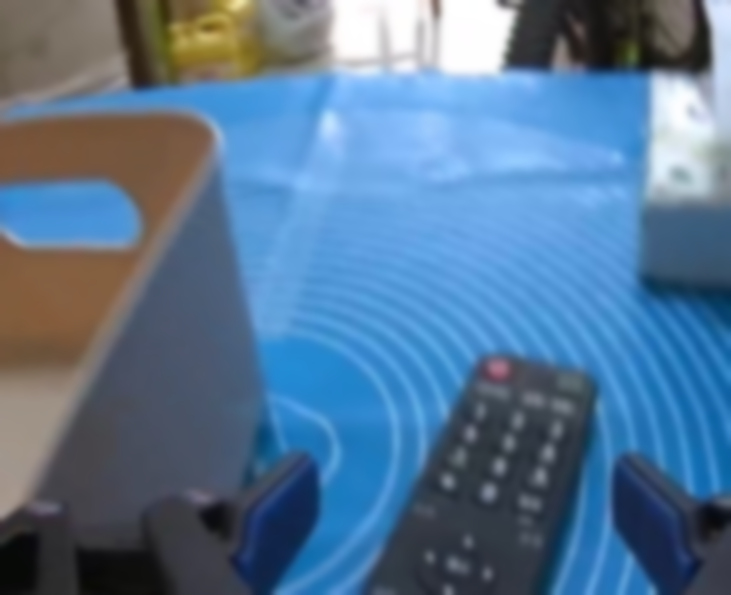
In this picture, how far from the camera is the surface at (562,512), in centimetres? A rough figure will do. The depth is 22 cm.
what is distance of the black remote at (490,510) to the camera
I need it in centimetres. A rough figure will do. Depth: 21 cm.
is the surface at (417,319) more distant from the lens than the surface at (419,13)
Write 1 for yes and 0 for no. 0
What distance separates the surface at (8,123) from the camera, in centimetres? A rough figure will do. Roughly 26 cm.
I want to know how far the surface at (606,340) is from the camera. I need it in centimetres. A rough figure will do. It's about 29 cm away.
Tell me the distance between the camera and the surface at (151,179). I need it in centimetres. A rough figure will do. The depth is 25 cm.
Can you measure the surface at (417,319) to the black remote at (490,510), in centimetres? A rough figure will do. I get 12 cm.
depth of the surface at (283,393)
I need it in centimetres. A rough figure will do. 29 cm, roughly.
